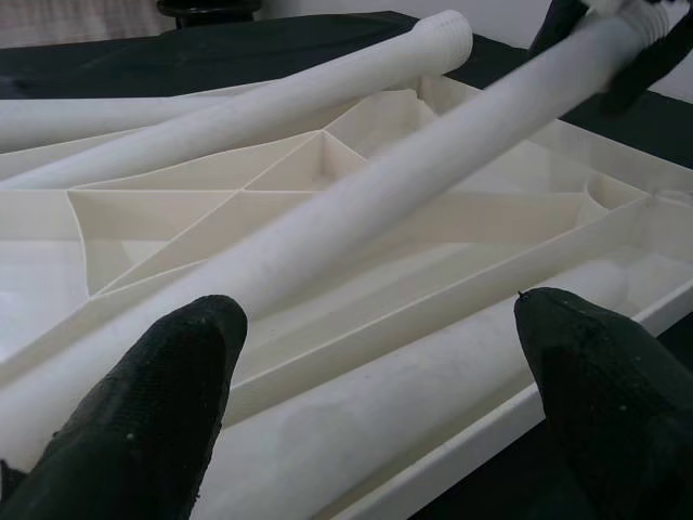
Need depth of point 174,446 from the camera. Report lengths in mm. 67 mm
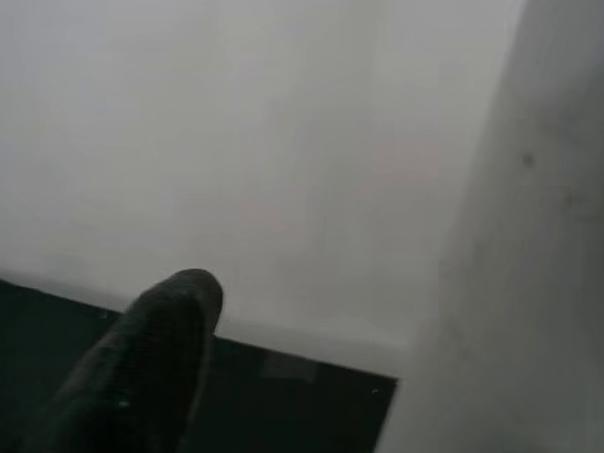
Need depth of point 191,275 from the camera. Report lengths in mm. 101 mm
